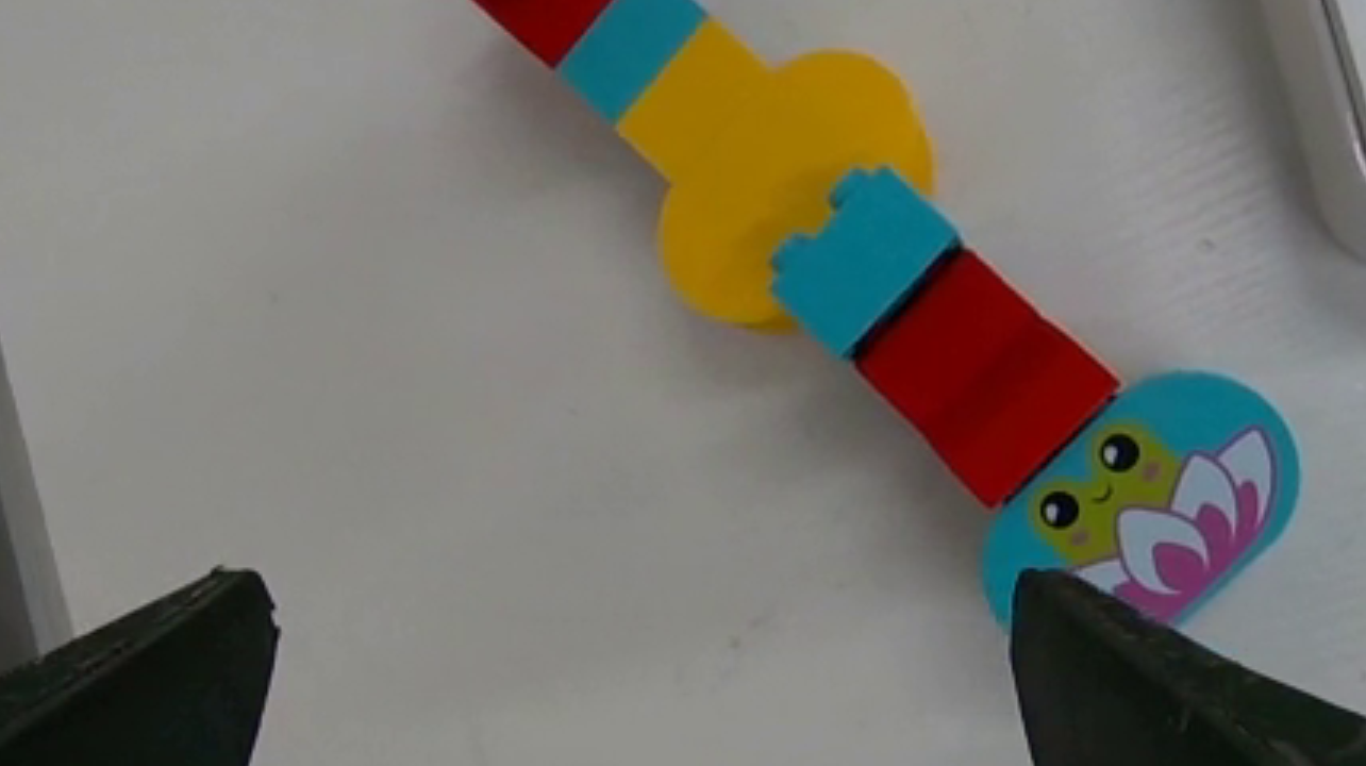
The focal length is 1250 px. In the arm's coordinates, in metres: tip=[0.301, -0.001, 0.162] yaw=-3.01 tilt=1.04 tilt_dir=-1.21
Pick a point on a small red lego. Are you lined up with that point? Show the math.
Small red lego: at (978, 371)
Spot straight below the gripper: (892, 594)
Error right in the image ≈ 0.028 m
Error up in the image ≈ 0.041 m
Image right, in the arm's axes = (cos(yaw), sin(yaw)) = (cos(-3.01), sin(-3.01)) = (-0.991, -0.131)
Image up, in the arm's axes = (-sin(yaw), cos(yaw)) = (0.131, -0.991)
Move = error right × image right + error up × image up = 0.028 × (-0.991, -0.131) + 0.041 × (0.131, -0.991) = (-0.022, -0.044) m
Target = tip + move = (0.301, -0.001) + (-0.022, -0.044) = (0.279, -0.045) m
Length of the move = √((-0.022)² + (-0.044)²) = 0.049 m
Lined up (within 0.02 m)? 0.049 ≥ 0.02, so no
